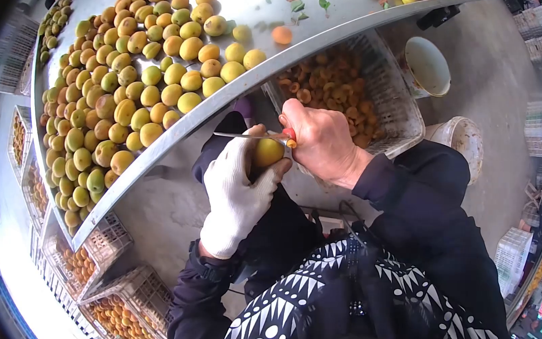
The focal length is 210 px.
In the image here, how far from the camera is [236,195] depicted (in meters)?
0.211

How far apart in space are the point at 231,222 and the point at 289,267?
24.3 cm

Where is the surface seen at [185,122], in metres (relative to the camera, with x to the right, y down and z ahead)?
(-0.127, -0.068, 0.285)

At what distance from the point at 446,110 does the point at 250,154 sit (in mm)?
929

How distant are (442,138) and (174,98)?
75.9 cm

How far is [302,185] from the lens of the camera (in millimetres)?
745

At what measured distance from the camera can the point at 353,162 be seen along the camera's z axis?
0.791 ft

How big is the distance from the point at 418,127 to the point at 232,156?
53.5 centimetres

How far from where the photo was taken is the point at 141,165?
28.8cm

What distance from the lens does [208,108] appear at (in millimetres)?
283

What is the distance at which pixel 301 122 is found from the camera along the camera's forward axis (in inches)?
8.71

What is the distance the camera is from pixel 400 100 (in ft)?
1.652

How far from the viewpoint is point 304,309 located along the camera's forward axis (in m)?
0.191

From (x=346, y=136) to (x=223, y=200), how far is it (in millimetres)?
162

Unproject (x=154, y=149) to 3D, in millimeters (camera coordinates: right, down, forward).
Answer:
(-182, -31, 287)

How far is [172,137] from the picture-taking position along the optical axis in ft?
0.938

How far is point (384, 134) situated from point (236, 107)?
53.8 cm

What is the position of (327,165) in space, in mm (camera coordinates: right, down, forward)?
(65, -5, 236)
